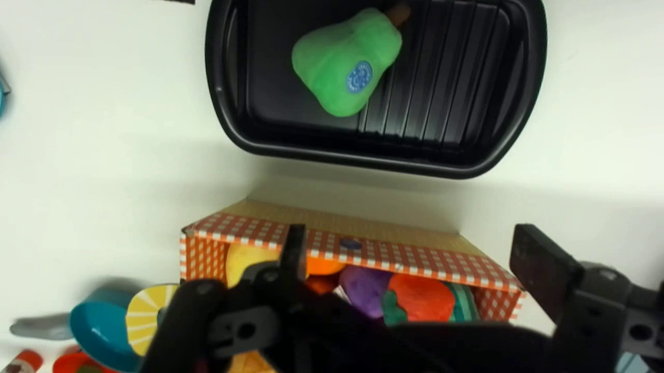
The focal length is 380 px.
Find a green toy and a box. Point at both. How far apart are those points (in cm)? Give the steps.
Green toy: at (344, 53), depth ~ 26.2 cm
Box: at (392, 247), depth ~ 30.4 cm
Gap across the image ~ 14.6 cm
Depth gap = 30.4 - 26.2 = 4.2 cm
Total distance = sqrt(gap across the image**2 + depth gap**2) = sqrt(14.6**2 + 4.2**2) = 15.2 cm
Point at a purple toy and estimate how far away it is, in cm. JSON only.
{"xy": [363, 281], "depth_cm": 32.3}
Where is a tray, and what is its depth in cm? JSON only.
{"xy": [439, 123], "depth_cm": 33.2}
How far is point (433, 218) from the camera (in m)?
0.373
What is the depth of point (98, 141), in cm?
37.2
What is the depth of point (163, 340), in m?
0.089
